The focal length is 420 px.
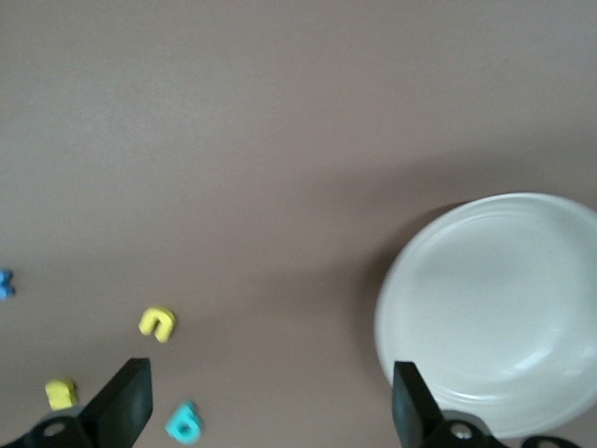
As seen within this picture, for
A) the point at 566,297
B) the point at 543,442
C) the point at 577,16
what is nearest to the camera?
the point at 543,442

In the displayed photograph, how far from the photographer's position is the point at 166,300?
13.50 inches

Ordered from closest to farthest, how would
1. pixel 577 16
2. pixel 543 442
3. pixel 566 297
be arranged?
1. pixel 543 442
2. pixel 577 16
3. pixel 566 297

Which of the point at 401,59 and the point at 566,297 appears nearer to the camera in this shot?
the point at 401,59

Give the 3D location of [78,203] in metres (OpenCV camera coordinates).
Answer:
(-0.174, -0.016, 0.329)

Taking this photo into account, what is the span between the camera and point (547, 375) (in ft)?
1.119

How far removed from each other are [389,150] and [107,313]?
0.865 feet

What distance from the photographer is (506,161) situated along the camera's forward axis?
315mm

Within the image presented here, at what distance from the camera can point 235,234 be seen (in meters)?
0.331

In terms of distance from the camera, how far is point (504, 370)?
1.125 feet

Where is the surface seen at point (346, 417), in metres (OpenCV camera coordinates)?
(0.042, 0.168, 0.361)

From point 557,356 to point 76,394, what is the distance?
16.11 inches

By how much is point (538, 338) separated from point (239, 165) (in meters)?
0.280

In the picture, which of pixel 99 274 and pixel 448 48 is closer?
pixel 448 48

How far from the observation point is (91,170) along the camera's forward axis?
32.3 cm

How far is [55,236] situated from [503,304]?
14.36 inches

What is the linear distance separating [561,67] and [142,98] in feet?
1.026

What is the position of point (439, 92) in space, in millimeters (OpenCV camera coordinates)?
(105, -98, 306)

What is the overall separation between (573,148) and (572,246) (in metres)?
0.075

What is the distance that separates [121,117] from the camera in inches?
12.40

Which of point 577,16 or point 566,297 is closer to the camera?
point 577,16

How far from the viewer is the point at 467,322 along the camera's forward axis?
1.098 ft

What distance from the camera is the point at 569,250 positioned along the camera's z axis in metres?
0.319
